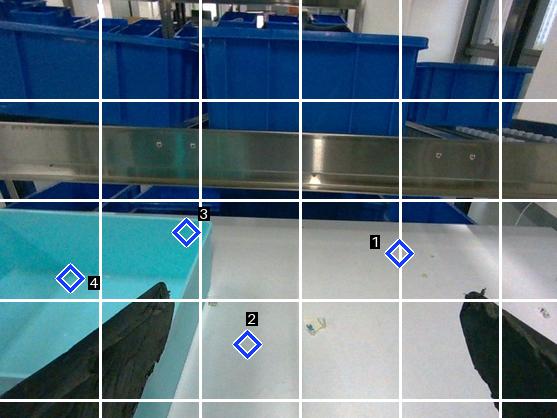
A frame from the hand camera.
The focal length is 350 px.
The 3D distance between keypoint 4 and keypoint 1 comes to 20.0 inches.
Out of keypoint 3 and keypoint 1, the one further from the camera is keypoint 1.
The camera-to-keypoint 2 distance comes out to 16.1 inches.
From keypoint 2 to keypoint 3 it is 6.5 inches.
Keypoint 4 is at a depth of 19.2 inches.
